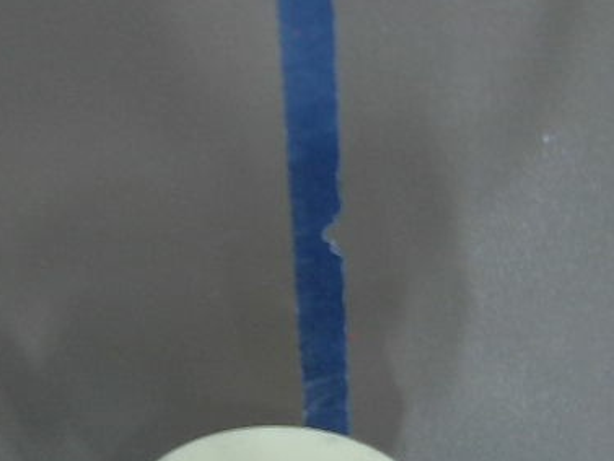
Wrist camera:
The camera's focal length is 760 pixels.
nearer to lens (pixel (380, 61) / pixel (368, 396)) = pixel (380, 61)
